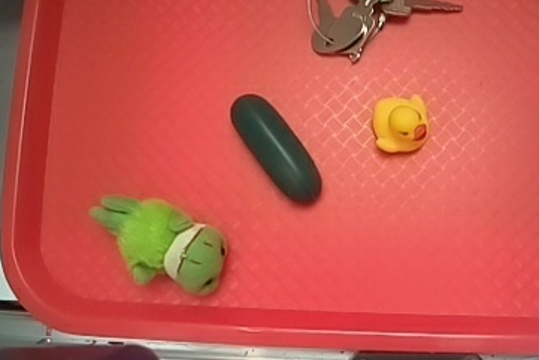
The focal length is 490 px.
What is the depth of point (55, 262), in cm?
29.9
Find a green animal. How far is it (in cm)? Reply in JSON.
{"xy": [160, 241], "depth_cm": 26.1}
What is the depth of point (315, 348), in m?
0.289
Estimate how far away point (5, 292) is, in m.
0.299
